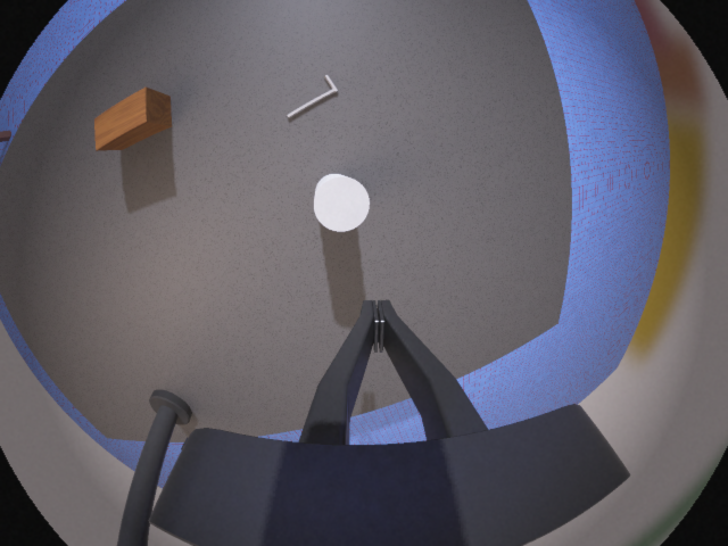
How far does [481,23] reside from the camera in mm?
179

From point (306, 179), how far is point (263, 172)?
4.6 cm

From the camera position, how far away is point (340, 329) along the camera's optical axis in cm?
32.0

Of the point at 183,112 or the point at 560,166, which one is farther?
the point at 560,166

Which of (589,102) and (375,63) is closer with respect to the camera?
(375,63)

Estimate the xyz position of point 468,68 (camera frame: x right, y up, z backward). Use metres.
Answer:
(0.123, 0.241, -0.208)

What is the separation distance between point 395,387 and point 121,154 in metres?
0.525

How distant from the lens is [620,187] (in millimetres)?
1212

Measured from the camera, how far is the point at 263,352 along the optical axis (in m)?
0.315

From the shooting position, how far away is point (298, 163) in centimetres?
23.0

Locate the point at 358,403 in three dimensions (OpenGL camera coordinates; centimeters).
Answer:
(-0.9, -22.5, -39.2)

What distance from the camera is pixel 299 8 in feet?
0.501

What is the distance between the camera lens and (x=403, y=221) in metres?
0.275

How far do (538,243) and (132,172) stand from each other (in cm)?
56.7

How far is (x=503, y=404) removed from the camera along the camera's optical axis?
197.0cm

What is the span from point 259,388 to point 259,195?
0.289m

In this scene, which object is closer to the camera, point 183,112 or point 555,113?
point 183,112
